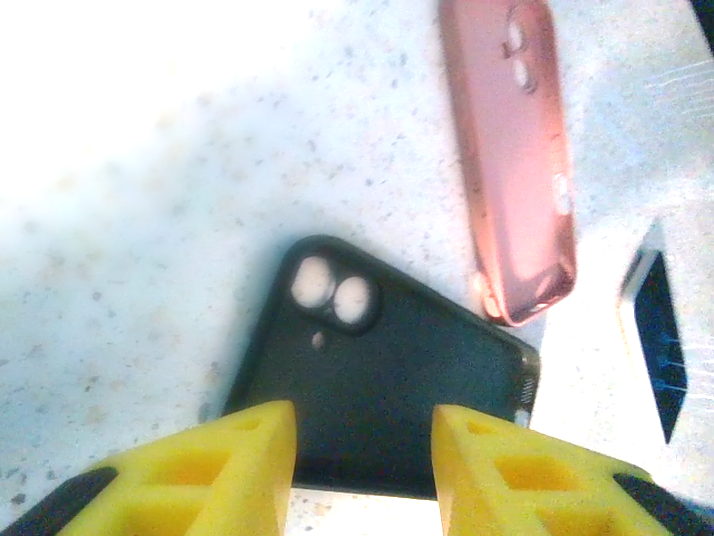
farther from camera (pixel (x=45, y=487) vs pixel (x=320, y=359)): pixel (x=320, y=359)
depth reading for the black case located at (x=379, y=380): 15.4 centimetres
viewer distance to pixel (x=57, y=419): 9.7 centimetres
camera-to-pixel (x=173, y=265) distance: 11.3 centimetres
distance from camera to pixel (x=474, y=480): 6.1 centimetres
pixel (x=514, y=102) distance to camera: 20.9 centimetres
